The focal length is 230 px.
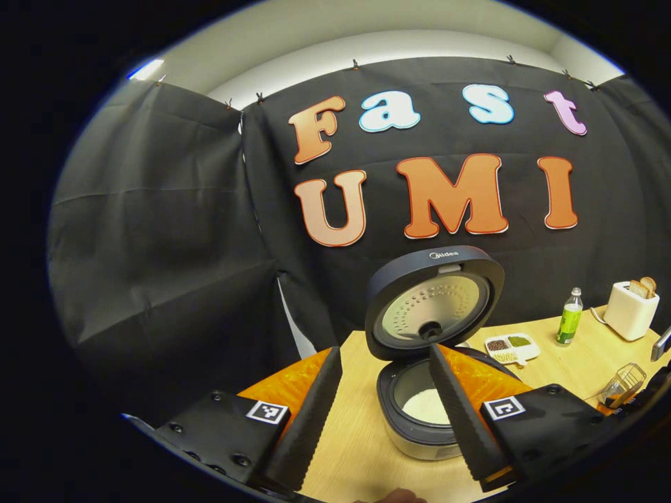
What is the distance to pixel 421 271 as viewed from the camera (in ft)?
0.82

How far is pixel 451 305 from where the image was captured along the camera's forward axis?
1.059 ft

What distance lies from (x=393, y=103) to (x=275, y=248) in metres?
0.90

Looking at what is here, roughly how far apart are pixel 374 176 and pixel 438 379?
769mm

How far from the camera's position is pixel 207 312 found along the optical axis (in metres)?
0.69

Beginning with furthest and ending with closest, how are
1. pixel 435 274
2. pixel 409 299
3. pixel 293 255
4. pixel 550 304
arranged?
1. pixel 293 255
2. pixel 550 304
3. pixel 409 299
4. pixel 435 274

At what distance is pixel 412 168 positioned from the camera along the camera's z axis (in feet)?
2.25

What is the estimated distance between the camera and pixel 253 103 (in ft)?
3.15

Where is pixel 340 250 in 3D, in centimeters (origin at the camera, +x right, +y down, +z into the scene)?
(2.1, -0.5, 91.1)

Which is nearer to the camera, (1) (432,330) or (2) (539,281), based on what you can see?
(1) (432,330)

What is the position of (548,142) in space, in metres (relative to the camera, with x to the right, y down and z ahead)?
(0.730, -0.464, 0.426)

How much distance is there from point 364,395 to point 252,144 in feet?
4.19

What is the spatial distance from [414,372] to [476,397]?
0.36 metres

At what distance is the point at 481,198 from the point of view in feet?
1.96

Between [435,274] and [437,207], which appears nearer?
[435,274]

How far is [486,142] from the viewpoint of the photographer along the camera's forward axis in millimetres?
552

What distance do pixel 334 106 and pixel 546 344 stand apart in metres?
1.30

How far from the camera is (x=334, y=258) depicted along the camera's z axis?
3.090 feet

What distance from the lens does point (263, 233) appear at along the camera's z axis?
1070mm

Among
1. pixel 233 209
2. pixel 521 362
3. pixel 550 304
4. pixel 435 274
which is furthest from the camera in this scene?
pixel 233 209

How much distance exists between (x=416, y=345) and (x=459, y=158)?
668 mm

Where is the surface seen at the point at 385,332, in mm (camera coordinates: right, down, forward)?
(78, 152, 337)

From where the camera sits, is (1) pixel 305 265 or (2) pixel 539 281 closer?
(2) pixel 539 281
